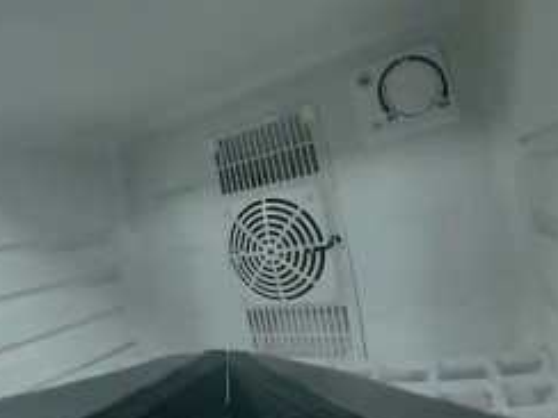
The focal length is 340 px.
the back-wall fan at pixel (x=275, y=243) - width ... 8 cm
distance from camera to the back-wall fan at pixel (x=275, y=243) ... 26 cm
